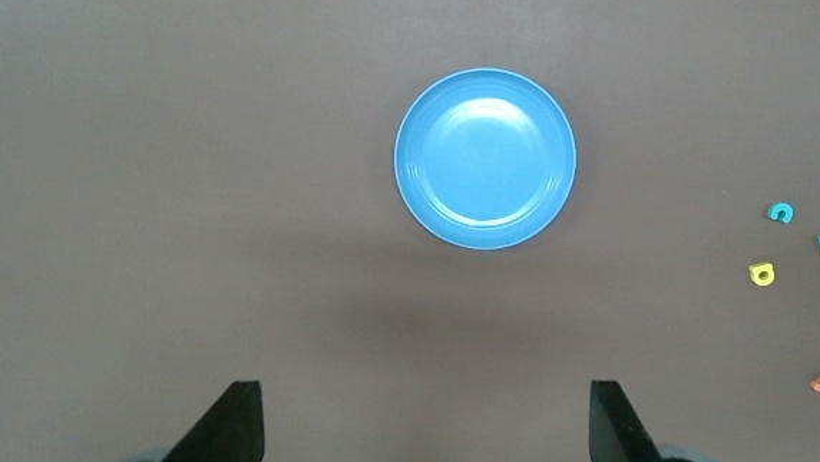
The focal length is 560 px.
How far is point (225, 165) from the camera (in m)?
0.630
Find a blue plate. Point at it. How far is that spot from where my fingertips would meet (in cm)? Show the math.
Where the fingertips would meet: pixel (428, 393), depth ≈ 16.4 cm
Blue plate: pixel (485, 151), depth ≈ 61.9 cm
Forward = object depth - fingertip depth = 61.9 - 16.4 = 45.5 cm
Right of the fingertips ≈ 3.5 cm
Down from the fingertips ≈ -9.7 cm
Total distance = √(forward² + right² + down²) = √(45.5² + 3.5² + (-9.7)²) = 46.7 cm
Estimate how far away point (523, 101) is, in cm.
60.8
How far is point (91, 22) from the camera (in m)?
0.611
